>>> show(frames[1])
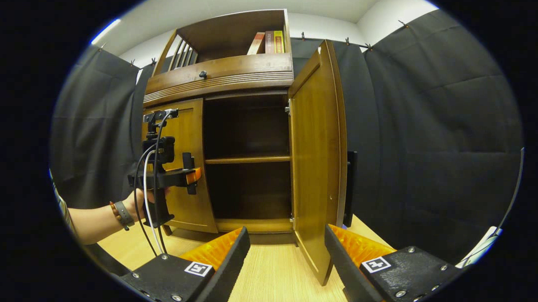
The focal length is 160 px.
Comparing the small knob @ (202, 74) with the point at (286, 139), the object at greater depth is the point at (286, 139).
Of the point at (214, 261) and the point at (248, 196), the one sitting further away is the point at (248, 196).
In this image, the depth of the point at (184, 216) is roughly 51.1 centimeters.
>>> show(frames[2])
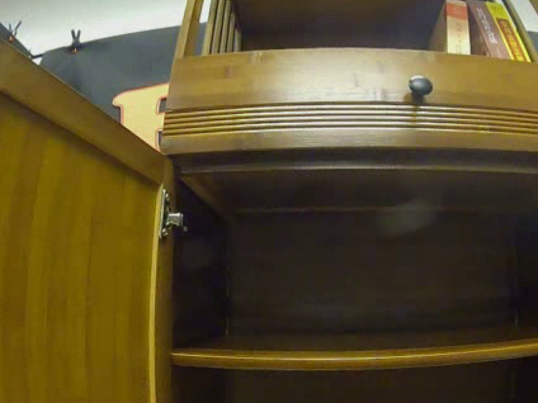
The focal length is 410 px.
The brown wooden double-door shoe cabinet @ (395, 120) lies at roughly 41.5 centimeters from the camera.
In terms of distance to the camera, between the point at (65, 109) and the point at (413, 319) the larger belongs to the point at (413, 319).
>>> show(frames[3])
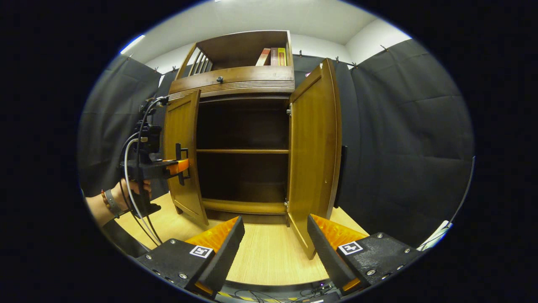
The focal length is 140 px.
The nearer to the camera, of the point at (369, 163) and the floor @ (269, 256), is the floor @ (269, 256).
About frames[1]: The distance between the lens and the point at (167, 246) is 45.3 centimeters.
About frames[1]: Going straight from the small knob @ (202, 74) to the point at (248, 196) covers 74.5 centimeters.
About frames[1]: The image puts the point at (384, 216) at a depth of 85.0 centimeters.
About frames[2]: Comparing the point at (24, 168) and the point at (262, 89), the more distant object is the point at (262, 89).
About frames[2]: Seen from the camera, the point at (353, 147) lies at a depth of 40.9 centimeters.
